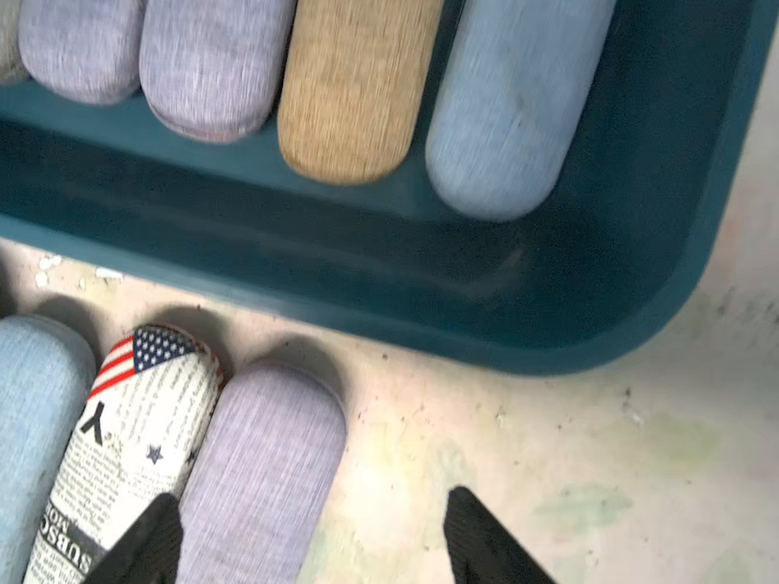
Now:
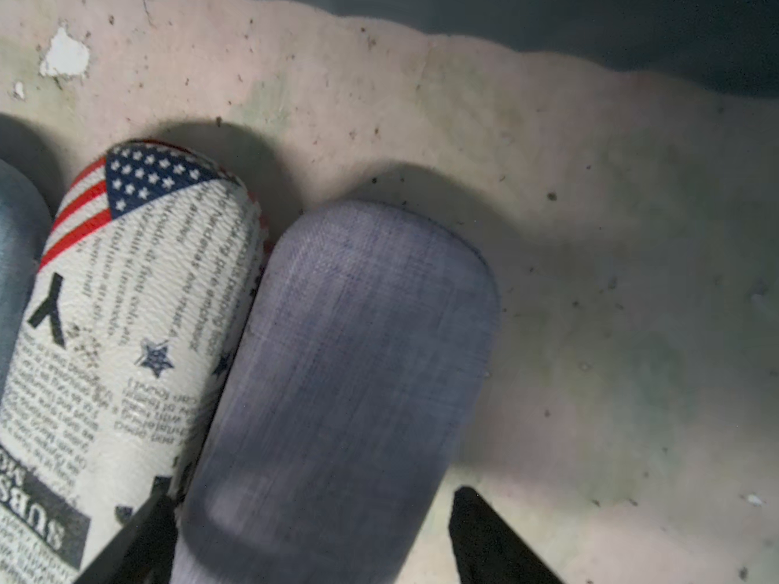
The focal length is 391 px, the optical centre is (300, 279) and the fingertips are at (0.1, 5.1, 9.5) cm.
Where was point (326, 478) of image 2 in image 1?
[245, 523]
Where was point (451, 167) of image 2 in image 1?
[329, 338]
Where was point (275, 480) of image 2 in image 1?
[216, 525]
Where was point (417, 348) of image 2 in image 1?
[295, 448]
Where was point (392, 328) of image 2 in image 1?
[281, 437]
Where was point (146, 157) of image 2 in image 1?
[156, 338]
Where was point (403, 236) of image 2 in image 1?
[288, 387]
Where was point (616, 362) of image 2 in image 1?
[429, 454]
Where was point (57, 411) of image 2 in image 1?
[94, 484]
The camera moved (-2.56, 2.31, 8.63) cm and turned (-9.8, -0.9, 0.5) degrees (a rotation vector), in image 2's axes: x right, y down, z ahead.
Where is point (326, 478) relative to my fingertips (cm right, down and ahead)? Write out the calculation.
Match in image 1: (245, 523)
Lens distortion: small
Without the rotation = (245, 523) rotated by (9.8, 0.9, -0.5) degrees = (257, 438)
Disparity in x = 257 − 326 = -69 px
Pixels from centre = 257 − 300 = -43 px
Depth = (focal length × move right − pixels from centre × move ahead) ÷ disparity = (391 × (-2.56) − (-43) × 8.63) ÷ (-69) = (-1000.96 − (-371.09)) ÷ (-69) = -629.87 ÷ (-69) = 9.1 cm
Right of the camera ≈ 0.6 cm
Down from the camera ≈ 4.3 cm
Offset = (right, down, depth) − fingertips = (0.6, 4.3, 9.1) − (0.1, 5.1, 9.5) = (0.5, -0.8, -0.4) cm
Would the fingertips close on that exact spot? yes
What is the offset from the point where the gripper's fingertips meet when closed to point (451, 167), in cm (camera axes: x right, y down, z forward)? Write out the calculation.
Match in image 1: (329, 338)
Lens distortion: small
Without the rotation = (329, 338) rotated by (9.8, 0.9, -0.5) degrees = (335, 270)
Disparity in x = 335 − 451 = -116 px
Pixels from centre = 335 − 300 = 35 px
Depth = (focal length × move right − pixels from centre × move ahead) ÷ disparity = (391 × (-2.56) − 35 × 8.63) ÷ (-116) = (-1000.96 − 302.05) ÷ (-116) = -1303.01 ÷ (-116) = 11.2 cm
Right of the camera ≈ 4.3 cm
Down from the camera ≈ -3.0 cm
Offset = (right, down, depth) − fingertips = (4.3, -3.0, 11.2) − (0.1, 5.1, 9.5) = (4.2, -8.1, 1.7) cm
Would the fingertips close on that exact spot? no
